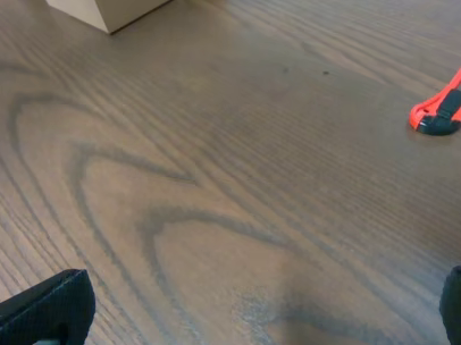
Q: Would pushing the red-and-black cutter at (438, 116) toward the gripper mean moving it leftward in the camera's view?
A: Yes.
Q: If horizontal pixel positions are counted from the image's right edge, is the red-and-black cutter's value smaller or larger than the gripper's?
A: Smaller.
